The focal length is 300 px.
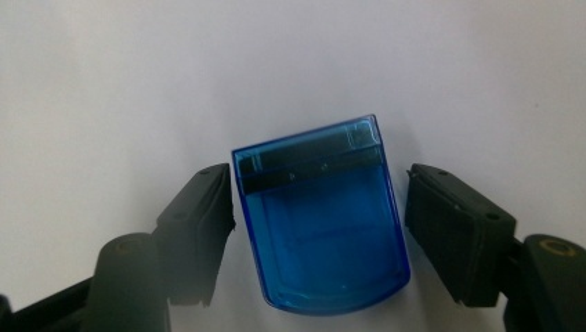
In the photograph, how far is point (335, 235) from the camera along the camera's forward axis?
81mm

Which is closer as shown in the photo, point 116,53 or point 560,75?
point 560,75

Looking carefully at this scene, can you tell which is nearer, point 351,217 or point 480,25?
point 351,217

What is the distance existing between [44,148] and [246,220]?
0.127 meters

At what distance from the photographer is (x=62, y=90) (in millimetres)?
146

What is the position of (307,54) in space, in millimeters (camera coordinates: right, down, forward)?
(6, -44, 120)

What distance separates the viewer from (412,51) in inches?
4.37

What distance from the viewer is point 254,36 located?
0.411 ft

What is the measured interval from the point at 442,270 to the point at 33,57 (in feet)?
0.662

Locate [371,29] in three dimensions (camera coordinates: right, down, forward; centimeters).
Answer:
(3.0, -5.2, 11.5)

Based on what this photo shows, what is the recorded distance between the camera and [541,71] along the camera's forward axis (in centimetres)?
10.1

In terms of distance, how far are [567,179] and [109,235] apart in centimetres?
17.7

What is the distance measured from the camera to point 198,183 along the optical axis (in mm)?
85

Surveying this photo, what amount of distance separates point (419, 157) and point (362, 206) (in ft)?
0.132

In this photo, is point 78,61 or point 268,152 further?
point 78,61

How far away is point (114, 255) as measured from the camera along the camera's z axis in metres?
0.061

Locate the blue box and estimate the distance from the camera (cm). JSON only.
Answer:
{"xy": [318, 222], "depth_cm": 8.2}

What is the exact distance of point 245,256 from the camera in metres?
0.120
